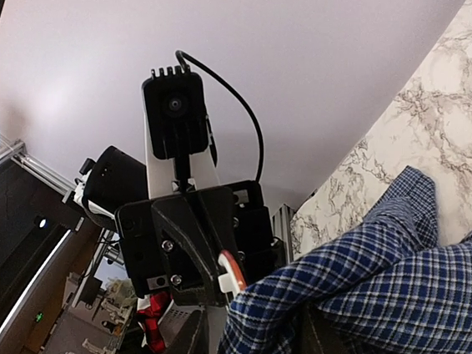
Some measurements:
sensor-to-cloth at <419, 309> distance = 3.3 inches
